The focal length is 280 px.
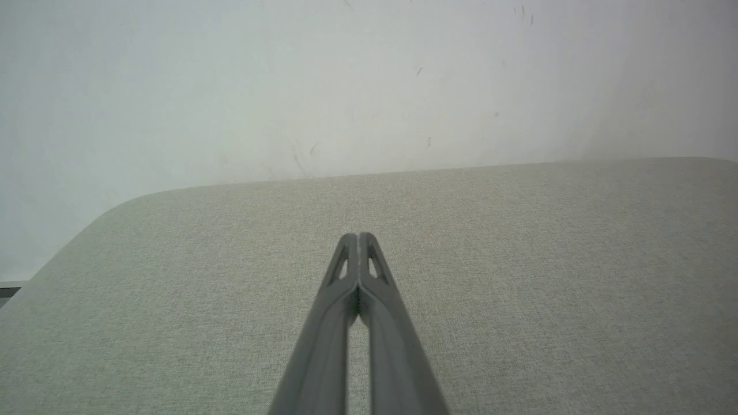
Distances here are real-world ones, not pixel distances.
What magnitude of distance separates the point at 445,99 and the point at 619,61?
32.3cm

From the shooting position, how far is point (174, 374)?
0.617ft

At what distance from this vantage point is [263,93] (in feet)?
1.64

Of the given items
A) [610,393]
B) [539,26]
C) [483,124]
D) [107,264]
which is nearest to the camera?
[610,393]

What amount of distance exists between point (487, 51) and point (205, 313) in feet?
1.78

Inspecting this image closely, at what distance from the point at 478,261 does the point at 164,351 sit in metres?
0.26

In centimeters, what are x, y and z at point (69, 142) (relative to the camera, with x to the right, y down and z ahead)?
(-57.7, -11.6, 52.6)

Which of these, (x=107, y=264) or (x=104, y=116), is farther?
(x=104, y=116)

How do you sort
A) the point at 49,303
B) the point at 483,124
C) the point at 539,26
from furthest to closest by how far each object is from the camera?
1. the point at 483,124
2. the point at 539,26
3. the point at 49,303

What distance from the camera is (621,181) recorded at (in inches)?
14.23

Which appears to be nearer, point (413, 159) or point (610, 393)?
point (610, 393)

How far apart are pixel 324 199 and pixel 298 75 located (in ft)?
0.82

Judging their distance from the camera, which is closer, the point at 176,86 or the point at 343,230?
the point at 343,230

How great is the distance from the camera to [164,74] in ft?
1.54

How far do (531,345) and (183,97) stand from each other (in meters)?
0.60

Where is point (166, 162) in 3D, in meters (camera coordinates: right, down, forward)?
(-0.405, -0.080, 0.567)

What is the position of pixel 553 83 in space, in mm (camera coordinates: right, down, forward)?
(343, -218, 511)

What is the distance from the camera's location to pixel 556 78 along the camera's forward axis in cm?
50.7

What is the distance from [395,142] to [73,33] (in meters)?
0.56

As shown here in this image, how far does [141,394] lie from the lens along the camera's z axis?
0.582 ft

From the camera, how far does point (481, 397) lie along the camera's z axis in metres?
0.17

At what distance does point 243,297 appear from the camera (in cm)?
23.7

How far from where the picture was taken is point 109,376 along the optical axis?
0.615 feet
